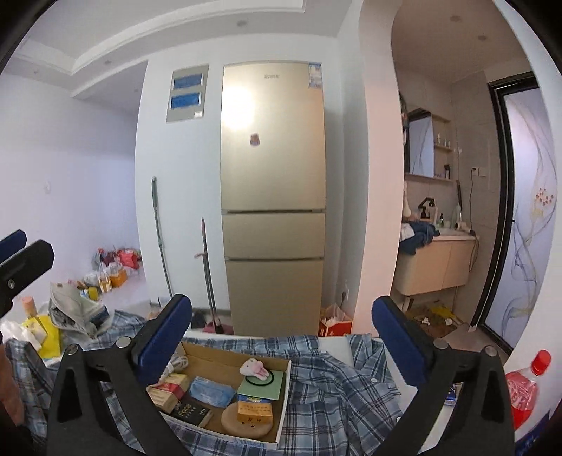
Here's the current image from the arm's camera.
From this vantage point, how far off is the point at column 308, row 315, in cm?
117.0 centimetres or so.
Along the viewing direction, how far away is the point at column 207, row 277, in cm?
I'd estimate 130.7 centimetres.
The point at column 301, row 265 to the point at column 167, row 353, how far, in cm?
roughly 104.0 centimetres
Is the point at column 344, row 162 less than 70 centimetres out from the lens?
No.
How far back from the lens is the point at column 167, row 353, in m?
Depth: 0.074 metres.
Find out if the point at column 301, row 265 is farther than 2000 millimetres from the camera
No.
